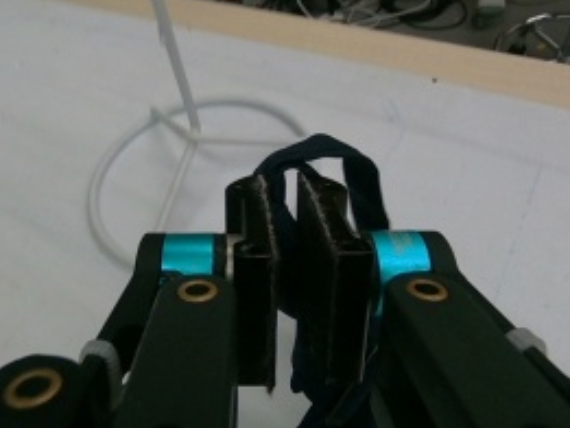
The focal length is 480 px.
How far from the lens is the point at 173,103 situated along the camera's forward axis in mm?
316

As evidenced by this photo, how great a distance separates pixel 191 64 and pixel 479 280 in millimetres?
248

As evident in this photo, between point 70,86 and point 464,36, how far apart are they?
51.73 inches

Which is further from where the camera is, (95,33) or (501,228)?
(95,33)

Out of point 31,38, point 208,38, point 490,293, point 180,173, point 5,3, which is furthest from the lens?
point 5,3

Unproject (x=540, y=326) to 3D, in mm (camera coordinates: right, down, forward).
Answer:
(103, 45, 206)

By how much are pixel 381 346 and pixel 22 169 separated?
297 millimetres

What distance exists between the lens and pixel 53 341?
22.1 cm

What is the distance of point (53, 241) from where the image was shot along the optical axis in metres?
0.259

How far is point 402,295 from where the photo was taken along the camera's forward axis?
0.229ft

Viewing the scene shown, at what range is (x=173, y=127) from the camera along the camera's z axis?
0.302 metres

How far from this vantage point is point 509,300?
0.215 metres

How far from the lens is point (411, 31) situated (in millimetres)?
1451

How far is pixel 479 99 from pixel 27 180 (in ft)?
0.938

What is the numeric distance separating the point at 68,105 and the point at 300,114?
17.6cm

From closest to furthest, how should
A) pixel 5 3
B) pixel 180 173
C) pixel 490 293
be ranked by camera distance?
pixel 490 293 < pixel 180 173 < pixel 5 3

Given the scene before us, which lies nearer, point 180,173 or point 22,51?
point 180,173

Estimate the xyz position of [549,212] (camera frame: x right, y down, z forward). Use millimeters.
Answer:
(124, -1, 239)

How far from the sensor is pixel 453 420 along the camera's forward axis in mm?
54

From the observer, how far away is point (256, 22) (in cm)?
38.2

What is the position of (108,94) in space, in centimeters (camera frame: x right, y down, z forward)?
(-13.3, -8.9, 34.1)

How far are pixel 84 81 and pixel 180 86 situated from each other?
16.4cm

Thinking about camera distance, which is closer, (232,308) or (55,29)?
(232,308)
